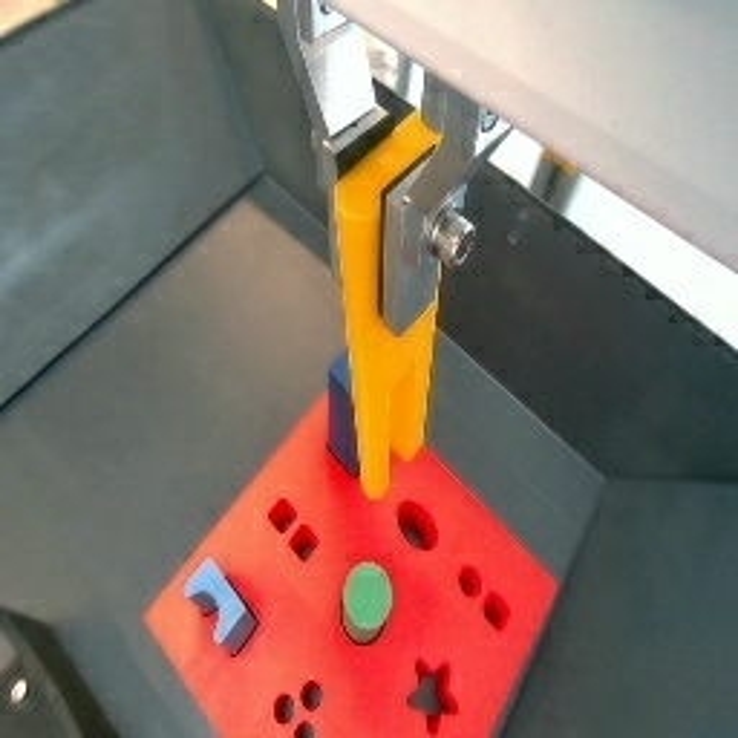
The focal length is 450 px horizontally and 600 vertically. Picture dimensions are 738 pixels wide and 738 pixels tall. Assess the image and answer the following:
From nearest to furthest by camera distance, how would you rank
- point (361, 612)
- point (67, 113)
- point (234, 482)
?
point (361, 612) → point (234, 482) → point (67, 113)

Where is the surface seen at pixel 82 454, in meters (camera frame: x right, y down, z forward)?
(-0.268, 0.061, 0.429)

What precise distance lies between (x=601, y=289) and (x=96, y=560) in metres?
0.475

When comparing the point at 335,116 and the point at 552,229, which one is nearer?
the point at 335,116

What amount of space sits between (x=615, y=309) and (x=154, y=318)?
0.461 m

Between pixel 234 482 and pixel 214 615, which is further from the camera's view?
pixel 234 482

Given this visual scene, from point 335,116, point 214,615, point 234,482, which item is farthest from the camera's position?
point 234,482

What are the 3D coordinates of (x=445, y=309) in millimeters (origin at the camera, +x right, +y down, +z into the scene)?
(94, -49, 499)

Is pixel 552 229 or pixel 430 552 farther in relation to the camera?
pixel 552 229

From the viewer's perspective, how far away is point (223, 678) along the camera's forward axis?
0.320 metres

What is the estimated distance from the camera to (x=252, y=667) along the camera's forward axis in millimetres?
324

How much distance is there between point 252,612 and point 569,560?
0.951ft

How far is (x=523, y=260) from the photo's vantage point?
42.0 centimetres

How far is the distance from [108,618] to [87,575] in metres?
0.036

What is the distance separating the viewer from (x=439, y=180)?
0.112m

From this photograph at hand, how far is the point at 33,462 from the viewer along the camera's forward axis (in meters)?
0.423

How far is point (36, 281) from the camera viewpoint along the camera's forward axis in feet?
1.473

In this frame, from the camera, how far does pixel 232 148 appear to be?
564 millimetres

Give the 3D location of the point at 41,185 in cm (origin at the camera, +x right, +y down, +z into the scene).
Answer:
(-32.2, -13.9, 45.0)

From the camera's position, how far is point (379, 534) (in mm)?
369

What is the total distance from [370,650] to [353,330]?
0.245 meters

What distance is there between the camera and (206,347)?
1.587 feet

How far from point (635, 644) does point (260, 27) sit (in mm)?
566
